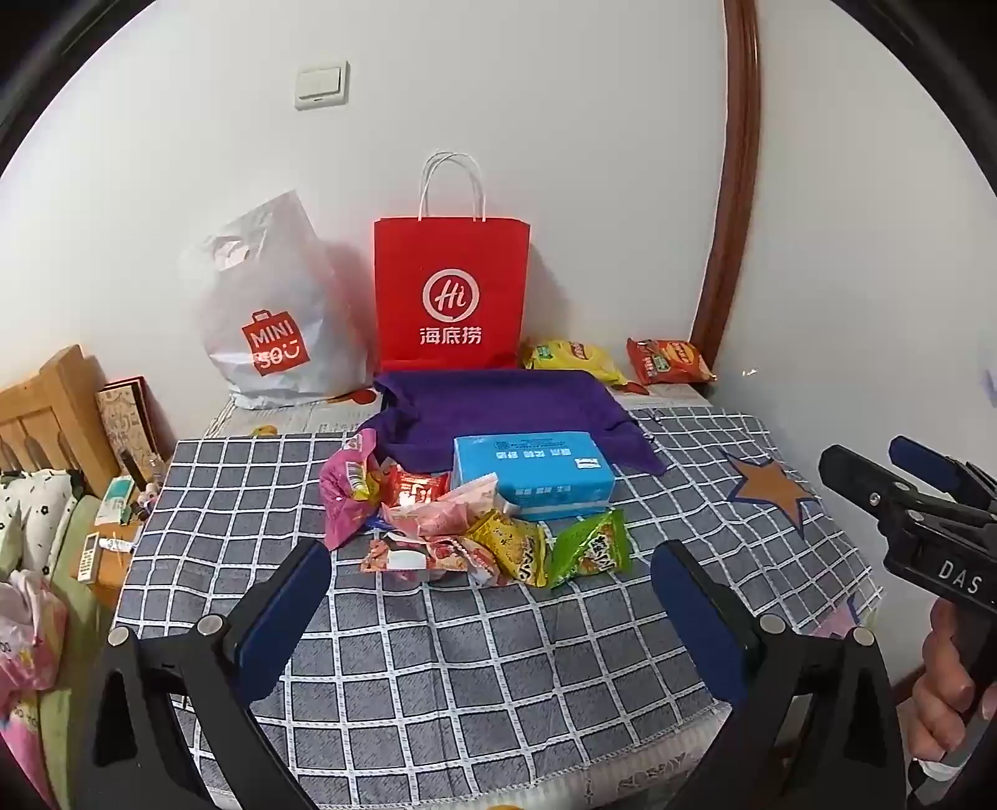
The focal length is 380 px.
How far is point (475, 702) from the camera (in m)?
0.226
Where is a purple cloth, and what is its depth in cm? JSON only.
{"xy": [498, 405], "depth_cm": 57.5}
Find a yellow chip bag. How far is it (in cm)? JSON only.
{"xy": [570, 358], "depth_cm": 66.3}
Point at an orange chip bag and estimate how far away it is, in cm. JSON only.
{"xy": [669, 362], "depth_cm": 71.2}
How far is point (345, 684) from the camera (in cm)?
22.7
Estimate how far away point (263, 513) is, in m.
0.358
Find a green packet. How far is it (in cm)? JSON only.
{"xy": [592, 547], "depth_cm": 30.6}
